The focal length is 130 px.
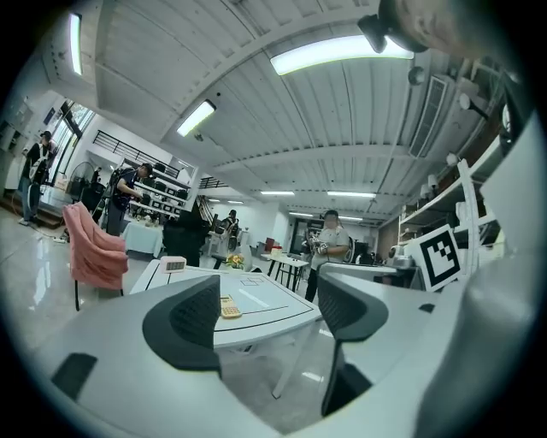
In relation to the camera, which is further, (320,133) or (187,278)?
(320,133)

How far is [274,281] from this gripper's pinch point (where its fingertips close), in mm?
872

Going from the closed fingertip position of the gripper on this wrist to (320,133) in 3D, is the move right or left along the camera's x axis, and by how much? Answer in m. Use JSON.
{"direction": "right", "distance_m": 0.876}

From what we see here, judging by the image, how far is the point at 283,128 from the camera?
205.9 cm

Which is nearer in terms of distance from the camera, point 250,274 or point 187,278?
point 187,278

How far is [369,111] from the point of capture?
123.8 centimetres

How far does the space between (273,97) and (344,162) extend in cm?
197.4

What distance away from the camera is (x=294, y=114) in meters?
1.708

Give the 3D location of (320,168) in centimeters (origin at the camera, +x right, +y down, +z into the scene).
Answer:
(124.1, -117.2, 299.5)

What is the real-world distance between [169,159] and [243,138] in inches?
117.16

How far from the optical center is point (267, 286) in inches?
29.82

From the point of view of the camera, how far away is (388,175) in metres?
2.363

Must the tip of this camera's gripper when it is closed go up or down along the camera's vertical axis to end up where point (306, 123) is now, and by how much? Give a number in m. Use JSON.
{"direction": "up", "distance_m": 1.581}

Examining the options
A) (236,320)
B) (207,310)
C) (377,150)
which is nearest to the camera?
(207,310)

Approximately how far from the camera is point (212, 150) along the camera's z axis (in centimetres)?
305.8

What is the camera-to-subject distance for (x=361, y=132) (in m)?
1.641

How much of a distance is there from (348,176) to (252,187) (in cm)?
345.1

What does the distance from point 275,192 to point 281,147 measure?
1794 mm

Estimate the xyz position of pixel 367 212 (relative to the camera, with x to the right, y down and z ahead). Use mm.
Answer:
(3848, -130, 4478)

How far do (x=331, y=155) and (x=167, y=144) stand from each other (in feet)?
13.343

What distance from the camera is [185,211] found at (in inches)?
46.03

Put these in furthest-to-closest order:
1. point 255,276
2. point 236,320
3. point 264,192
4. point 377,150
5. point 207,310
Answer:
point 264,192
point 377,150
point 255,276
point 236,320
point 207,310

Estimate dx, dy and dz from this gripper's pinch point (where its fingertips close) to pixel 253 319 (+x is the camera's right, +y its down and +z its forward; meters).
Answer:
(-0.073, 0.325, 0.283)

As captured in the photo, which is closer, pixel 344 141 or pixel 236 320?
pixel 236 320

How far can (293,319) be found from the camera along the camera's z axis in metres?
0.436

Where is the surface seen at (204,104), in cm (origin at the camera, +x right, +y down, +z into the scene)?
(-89.0, -149.0, 129.0)

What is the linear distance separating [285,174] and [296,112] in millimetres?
2036
